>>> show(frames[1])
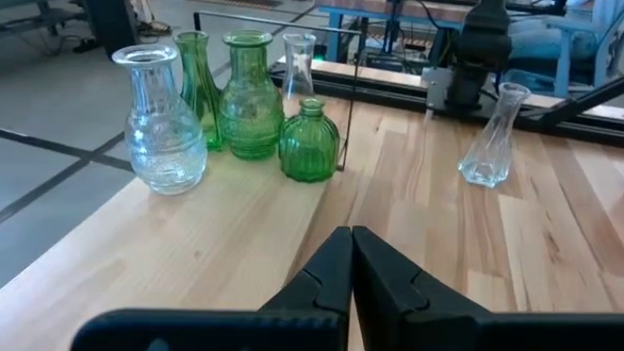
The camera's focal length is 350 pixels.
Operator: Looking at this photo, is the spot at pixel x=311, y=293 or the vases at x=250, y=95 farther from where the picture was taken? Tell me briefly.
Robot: The vases at x=250, y=95.
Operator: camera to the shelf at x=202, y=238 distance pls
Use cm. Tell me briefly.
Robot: 30.9 cm from the camera.
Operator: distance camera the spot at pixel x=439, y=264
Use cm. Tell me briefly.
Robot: It's 35.3 cm away.
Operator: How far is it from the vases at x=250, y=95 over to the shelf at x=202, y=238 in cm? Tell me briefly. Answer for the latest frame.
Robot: I get 15.6 cm.
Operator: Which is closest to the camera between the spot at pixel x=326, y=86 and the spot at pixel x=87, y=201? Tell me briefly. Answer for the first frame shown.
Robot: It looks like the spot at pixel x=326, y=86 is nearer.
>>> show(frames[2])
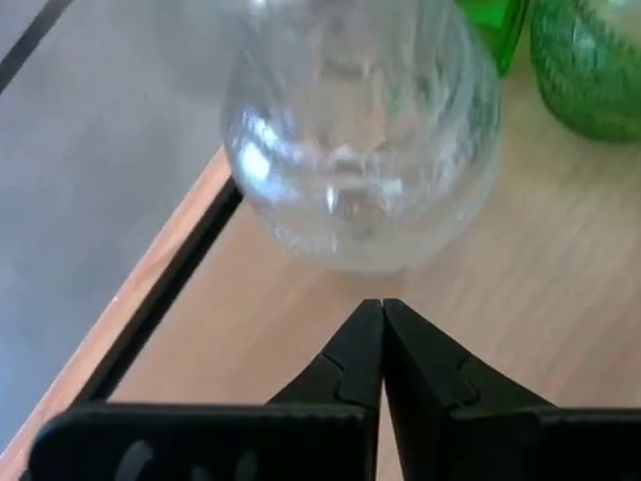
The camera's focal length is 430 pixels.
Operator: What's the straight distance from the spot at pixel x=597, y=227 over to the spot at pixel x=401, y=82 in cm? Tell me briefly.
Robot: Best guess: 8.3 cm.
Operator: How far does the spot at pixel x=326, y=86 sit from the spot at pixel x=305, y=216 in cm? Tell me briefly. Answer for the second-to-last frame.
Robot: Approximately 39.4 cm.
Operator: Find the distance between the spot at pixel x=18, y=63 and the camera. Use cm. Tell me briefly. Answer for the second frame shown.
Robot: Depth: 137.3 cm.
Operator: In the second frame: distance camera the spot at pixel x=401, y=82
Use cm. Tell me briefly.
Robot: Estimated at 13.6 cm.
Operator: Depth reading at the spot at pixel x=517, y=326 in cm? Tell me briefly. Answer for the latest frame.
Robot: Approximately 14.2 cm.
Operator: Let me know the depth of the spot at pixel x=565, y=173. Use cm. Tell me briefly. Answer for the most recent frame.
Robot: It's roughly 14.7 cm from the lens.
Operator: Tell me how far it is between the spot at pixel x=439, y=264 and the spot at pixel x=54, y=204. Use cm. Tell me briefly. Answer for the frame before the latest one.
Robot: ~185.7 cm
